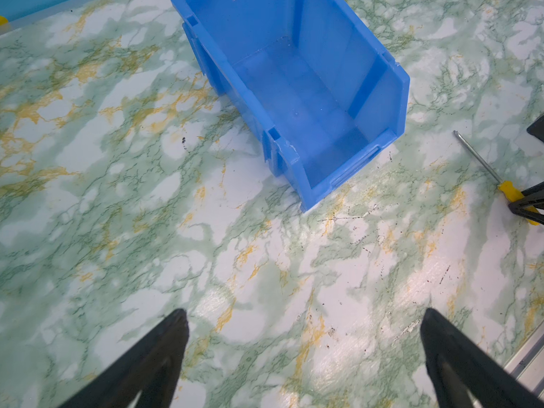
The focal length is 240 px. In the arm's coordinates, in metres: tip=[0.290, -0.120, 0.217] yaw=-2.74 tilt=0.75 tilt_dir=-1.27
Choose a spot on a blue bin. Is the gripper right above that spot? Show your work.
Blue bin: pixel (315, 85)
Going straight down, the gripper lands at: (280, 280)
Error right in the image ≈ 0.045 m
Error up in the image ≈ 0.254 m
Image right, in the arm's axes = (cos(yaw), sin(yaw)) = (cos(-2.74), sin(-2.74)) = (-0.920, -0.391)
Image up, in the arm's axes = (-sin(yaw), cos(yaw)) = (0.391, -0.920)
Move = error right × image right + error up × image up = 0.045 × (-0.920, -0.391) + 0.254 × (0.391, -0.920) = (0.058, -0.251) m
New position = tip + move = (0.290, -0.120) + (0.058, -0.251) = (0.348, -0.371) m
Distance to move = √(0.058² + (-0.251)²) = 0.258 m
Lined up (within 0.02 m)? 0.258 ≥ 0.02, so no
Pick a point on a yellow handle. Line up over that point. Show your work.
Yellow handle: pixel (512, 194)
Going straight down, the gripper lands at: (280, 280)
Error right in the image ≈ 0.326 m
Error up in the image ≈ 0.105 m
Image right, in the arm's axes = (cos(yaw), sin(yaw)) = (cos(-2.74), sin(-2.74)) = (-0.920, -0.391)
Image up, in the arm's axes = (-sin(yaw), cos(yaw)) = (0.391, -0.920)
Move = error right × image right + error up × image up = 0.326 × (-0.920, -0.391) + 0.105 × (0.391, -0.920) = (-0.259, -0.224) m
New position = tip + move = (0.290, -0.120) + (-0.259, -0.224) = (0.031, -0.344) m
Distance to move = √((-0.259)² + (-0.224)²) = 0.342 m
Lined up before the move (within 0.02 m)? 0.342 ≥ 0.02, so no
